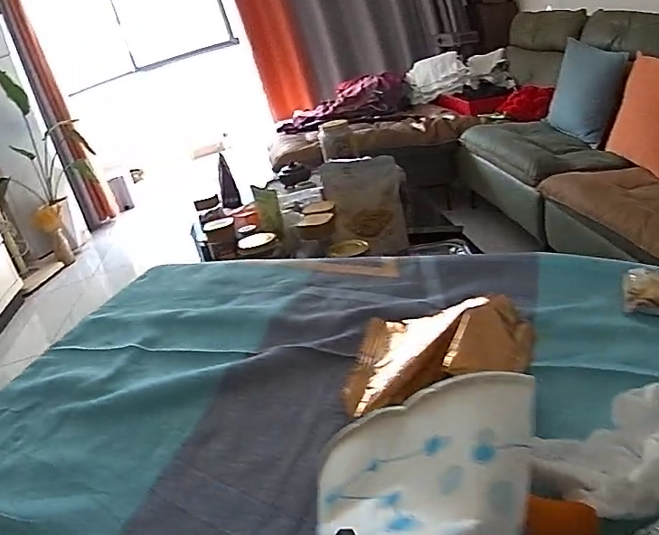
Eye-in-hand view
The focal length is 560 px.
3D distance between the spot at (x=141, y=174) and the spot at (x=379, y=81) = 2.00m.
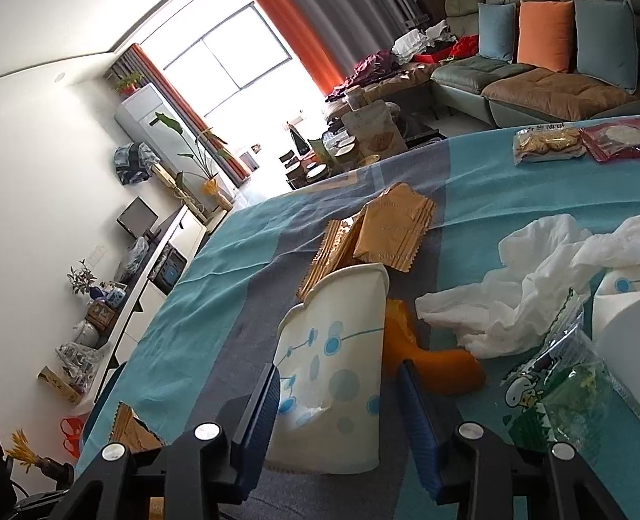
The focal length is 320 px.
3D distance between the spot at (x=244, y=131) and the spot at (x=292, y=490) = 4.14m.
